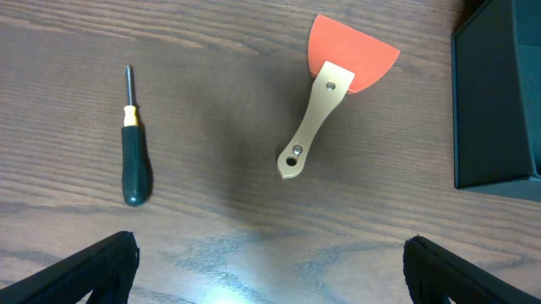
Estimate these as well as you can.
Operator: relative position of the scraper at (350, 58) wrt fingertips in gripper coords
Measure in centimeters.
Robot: To get to the scraper: 8.3 cm to the right, 3.3 cm up and 23.5 cm forward.
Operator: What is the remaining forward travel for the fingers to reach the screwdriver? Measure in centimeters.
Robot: 14.2 cm.
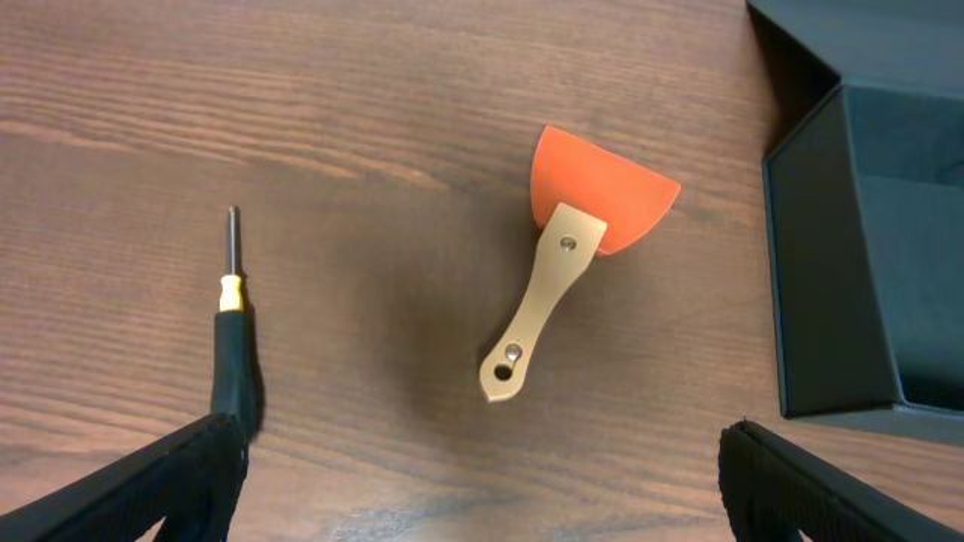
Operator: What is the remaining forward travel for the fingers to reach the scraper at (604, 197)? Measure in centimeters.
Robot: 23.6 cm.
